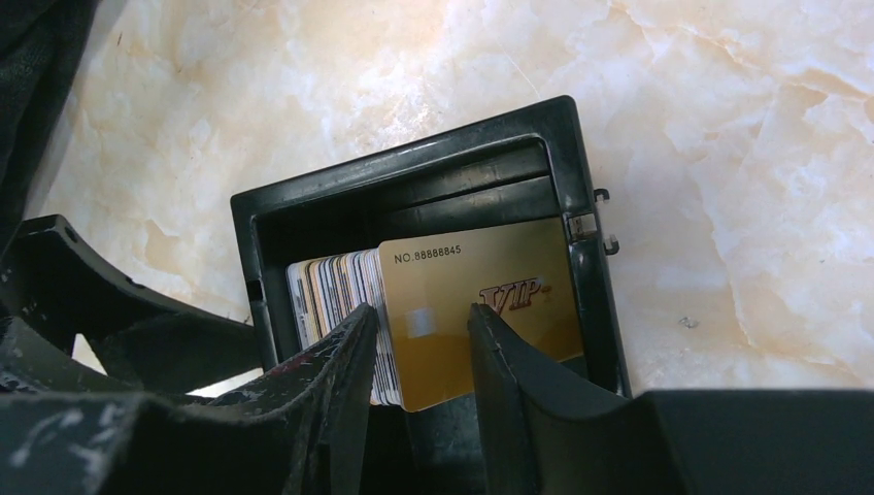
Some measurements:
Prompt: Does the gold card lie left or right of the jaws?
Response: right

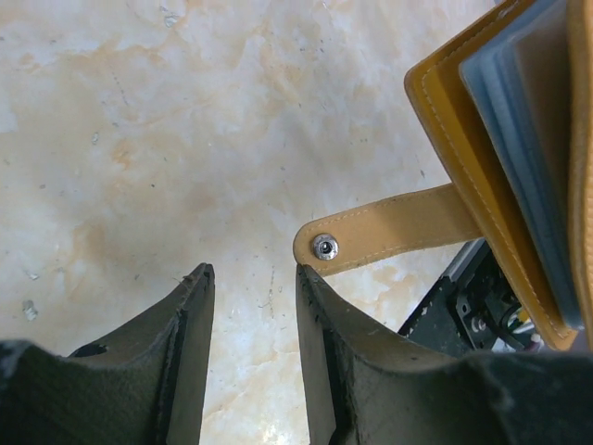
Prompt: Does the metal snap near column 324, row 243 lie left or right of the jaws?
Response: right

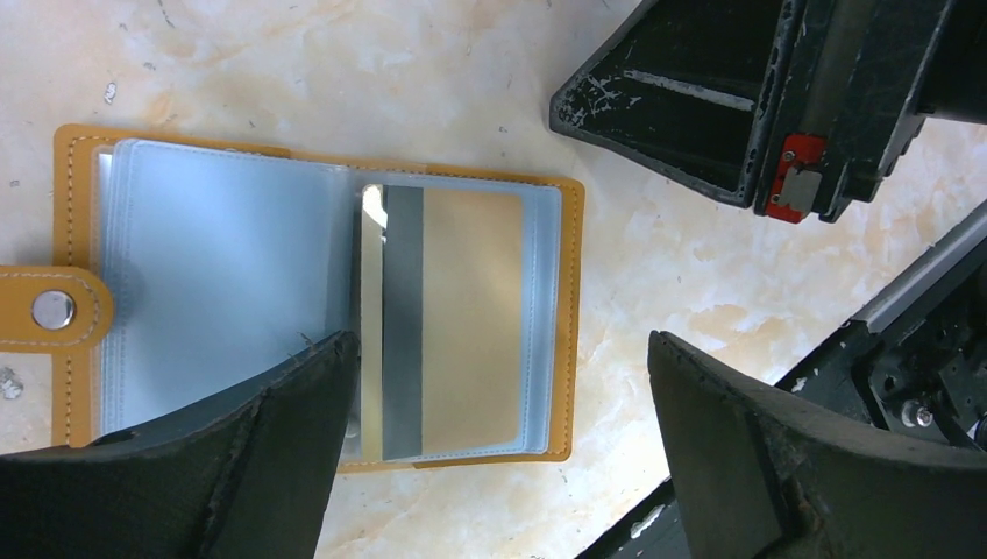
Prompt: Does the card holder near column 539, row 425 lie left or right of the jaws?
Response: right

